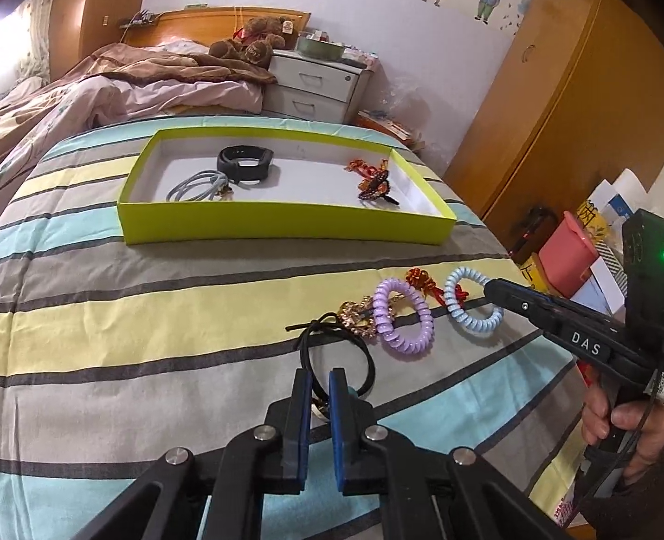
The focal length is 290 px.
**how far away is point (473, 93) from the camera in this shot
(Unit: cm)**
123.0cm

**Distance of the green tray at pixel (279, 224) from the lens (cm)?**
19.6cm

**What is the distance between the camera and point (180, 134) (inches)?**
9.7in

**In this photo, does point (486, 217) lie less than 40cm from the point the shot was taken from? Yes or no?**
No

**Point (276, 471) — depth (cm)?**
6.1cm

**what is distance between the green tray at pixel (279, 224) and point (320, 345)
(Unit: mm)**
89mm

